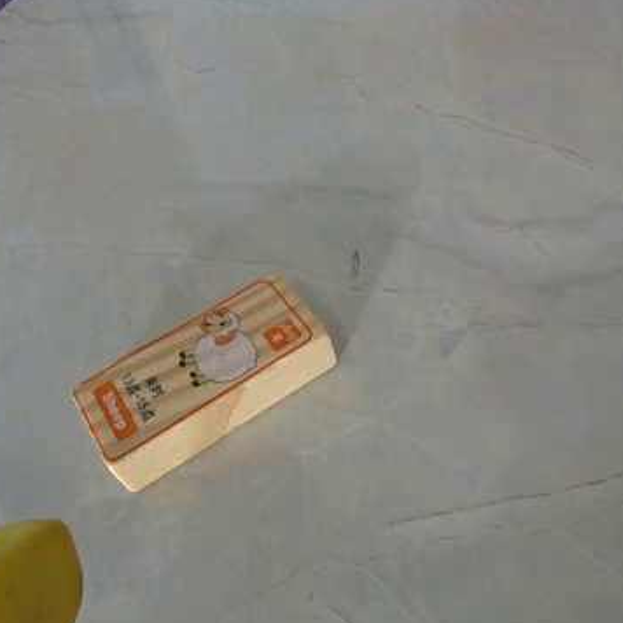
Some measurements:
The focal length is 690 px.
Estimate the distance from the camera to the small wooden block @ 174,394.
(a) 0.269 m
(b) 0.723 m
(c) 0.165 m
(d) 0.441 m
c
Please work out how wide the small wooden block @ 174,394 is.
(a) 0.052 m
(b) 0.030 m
b
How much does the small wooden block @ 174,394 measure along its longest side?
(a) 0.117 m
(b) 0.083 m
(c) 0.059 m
c
